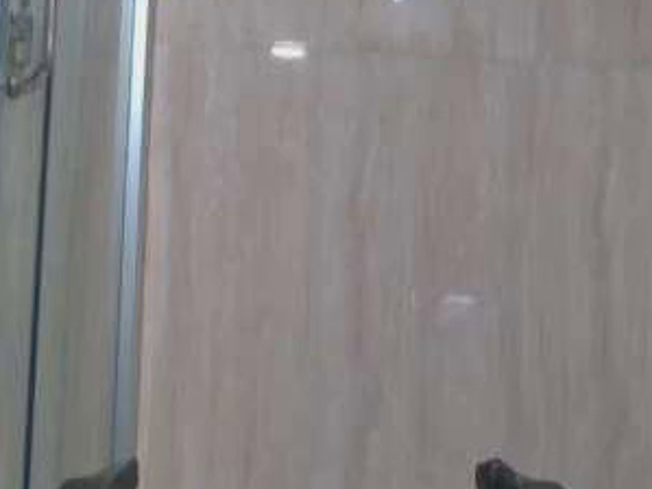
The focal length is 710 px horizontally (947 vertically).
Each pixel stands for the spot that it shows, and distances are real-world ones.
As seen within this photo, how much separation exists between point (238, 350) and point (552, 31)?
633 mm

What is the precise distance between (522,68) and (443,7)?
5.77 inches

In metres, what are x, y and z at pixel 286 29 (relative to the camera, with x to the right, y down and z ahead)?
(-0.071, -0.262, 1.154)

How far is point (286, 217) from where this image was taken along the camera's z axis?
1.12m

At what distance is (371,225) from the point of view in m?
1.12

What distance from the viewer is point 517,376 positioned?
3.587ft

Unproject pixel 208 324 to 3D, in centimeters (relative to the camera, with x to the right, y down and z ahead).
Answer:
(-19.1, 9.4, 109.5)

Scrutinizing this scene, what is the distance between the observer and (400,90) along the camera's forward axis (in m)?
1.16

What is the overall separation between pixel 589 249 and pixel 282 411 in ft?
1.68

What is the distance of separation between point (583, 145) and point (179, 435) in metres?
0.72

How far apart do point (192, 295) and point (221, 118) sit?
0.727ft

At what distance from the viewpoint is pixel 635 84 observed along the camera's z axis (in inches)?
45.84

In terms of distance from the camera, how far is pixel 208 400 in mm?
1077

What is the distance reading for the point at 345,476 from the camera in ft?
3.50

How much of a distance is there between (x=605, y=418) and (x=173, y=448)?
0.66 meters

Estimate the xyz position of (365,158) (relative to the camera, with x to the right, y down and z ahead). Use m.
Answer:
(0.056, -0.102, 1.140)

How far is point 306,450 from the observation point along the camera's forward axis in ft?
3.51

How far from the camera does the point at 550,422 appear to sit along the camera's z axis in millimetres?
1085
